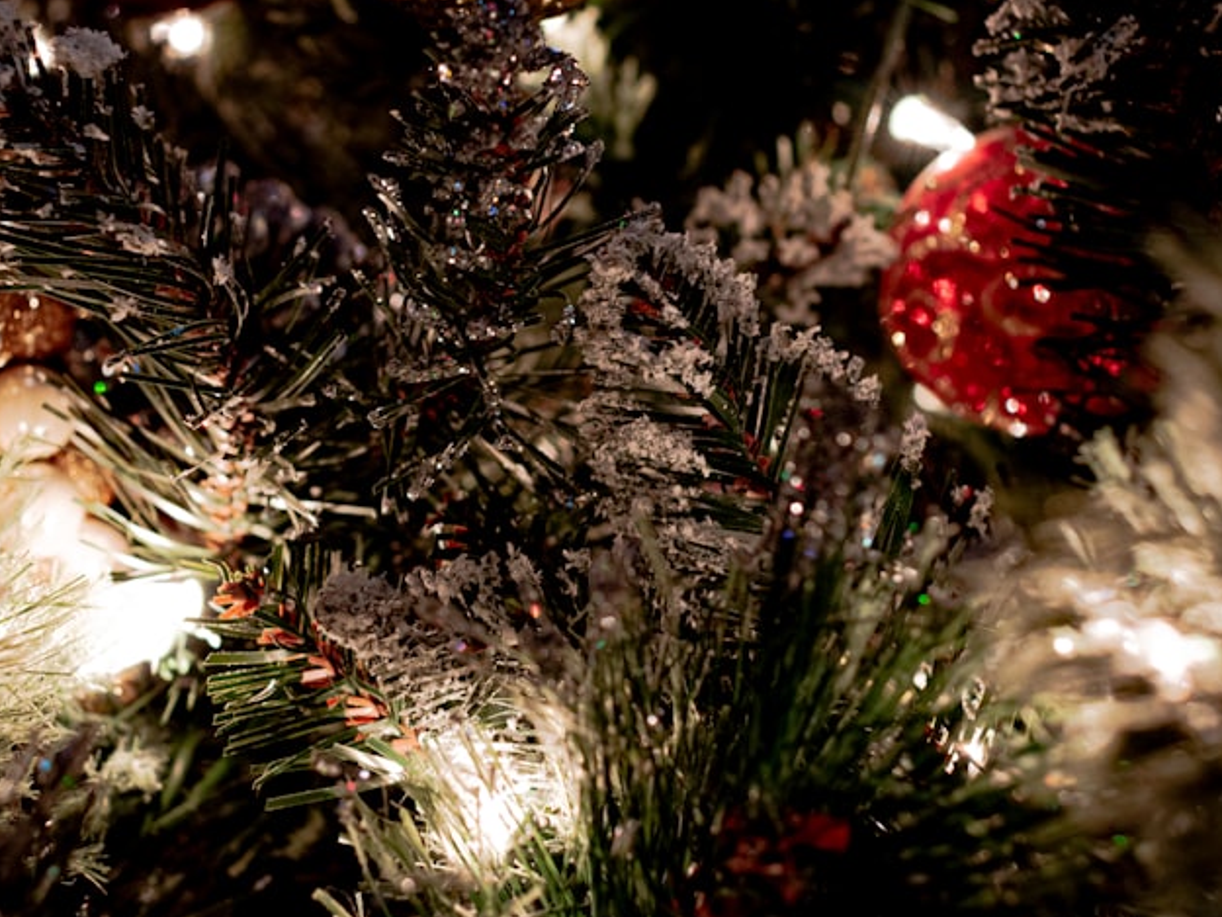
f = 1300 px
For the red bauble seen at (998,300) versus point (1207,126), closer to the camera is point (1207,126).
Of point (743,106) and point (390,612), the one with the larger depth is point (743,106).
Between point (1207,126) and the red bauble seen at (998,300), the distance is 58 millimetres.
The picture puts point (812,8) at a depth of 371 millimetres.
